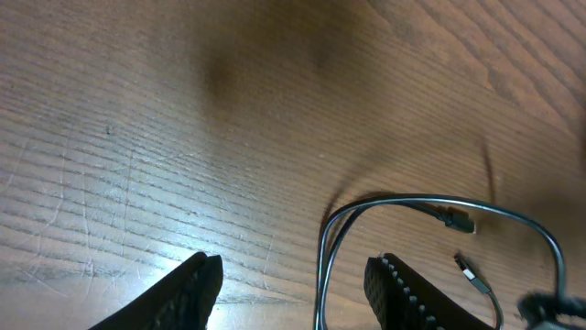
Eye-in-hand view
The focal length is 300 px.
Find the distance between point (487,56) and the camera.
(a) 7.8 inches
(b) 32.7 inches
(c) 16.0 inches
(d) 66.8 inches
(a)
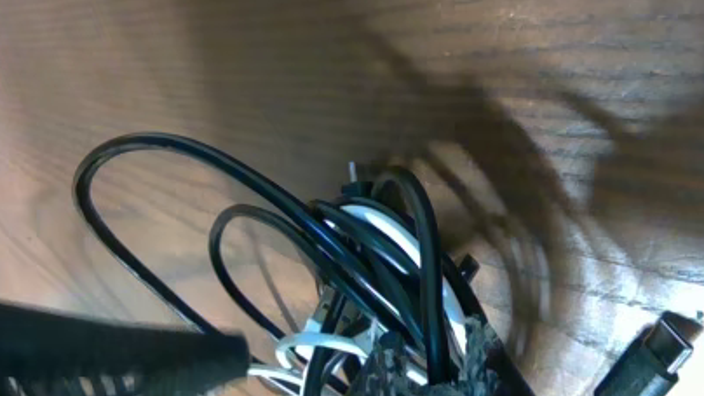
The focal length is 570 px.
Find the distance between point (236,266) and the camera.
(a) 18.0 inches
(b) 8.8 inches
(b)
